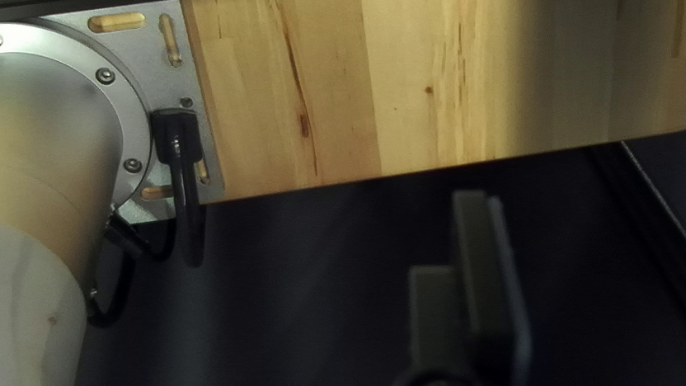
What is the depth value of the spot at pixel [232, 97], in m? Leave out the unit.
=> 0.491
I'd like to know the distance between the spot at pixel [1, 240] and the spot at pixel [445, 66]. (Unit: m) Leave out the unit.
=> 0.259
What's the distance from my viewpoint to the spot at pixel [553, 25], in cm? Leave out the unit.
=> 48.2
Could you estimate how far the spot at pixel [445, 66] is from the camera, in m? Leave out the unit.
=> 0.490
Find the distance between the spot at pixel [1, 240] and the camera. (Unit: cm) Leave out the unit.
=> 33.1
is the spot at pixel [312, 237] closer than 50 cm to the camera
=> No
